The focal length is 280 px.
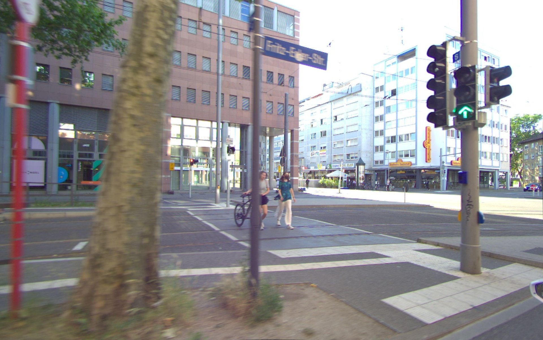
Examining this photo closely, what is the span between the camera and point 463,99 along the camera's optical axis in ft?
14.0

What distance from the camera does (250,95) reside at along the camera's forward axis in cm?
297

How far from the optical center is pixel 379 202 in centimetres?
1596

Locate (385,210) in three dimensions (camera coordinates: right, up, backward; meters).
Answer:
(4.99, -1.67, -12.46)

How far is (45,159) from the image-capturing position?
21.2 m

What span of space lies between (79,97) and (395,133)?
157ft

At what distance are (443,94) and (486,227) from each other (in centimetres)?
618

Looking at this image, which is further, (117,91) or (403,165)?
(403,165)

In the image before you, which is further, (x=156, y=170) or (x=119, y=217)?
(x=119, y=217)

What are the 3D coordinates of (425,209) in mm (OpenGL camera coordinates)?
(7227, -1716, -13212)

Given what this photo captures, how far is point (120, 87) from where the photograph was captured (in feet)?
8.60

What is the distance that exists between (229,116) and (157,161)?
1026 inches

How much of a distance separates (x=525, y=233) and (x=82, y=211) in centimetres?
1392

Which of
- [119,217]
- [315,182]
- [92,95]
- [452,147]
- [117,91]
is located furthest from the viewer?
[315,182]

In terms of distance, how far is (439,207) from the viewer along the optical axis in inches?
564

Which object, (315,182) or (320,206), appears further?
(315,182)

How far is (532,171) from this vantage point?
253ft

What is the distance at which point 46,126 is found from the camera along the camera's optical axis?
2114 cm

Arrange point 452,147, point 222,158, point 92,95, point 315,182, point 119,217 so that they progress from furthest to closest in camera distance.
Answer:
point 315,182 > point 452,147 > point 222,158 > point 92,95 > point 119,217

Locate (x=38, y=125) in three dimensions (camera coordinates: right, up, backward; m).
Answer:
(-17.73, 3.33, -20.95)

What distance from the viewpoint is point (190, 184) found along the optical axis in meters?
26.9

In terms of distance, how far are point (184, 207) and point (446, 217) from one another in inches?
420

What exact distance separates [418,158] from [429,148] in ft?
7.96
